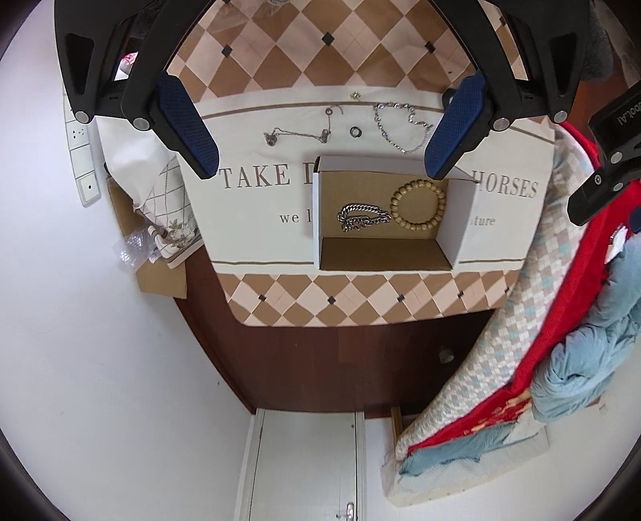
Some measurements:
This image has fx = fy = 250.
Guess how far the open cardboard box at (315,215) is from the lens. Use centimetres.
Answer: 25.5cm
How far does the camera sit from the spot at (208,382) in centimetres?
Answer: 120.4cm
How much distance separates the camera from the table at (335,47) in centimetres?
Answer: 21.4cm
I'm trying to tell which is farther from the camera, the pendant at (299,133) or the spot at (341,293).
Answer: The spot at (341,293)
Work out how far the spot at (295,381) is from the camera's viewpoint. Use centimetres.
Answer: 148.7cm
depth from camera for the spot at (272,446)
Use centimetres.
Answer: 152.6cm
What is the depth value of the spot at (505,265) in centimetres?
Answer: 36.8cm
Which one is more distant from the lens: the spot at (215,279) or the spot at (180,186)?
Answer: The spot at (215,279)
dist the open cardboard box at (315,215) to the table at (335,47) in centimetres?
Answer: 20.1cm
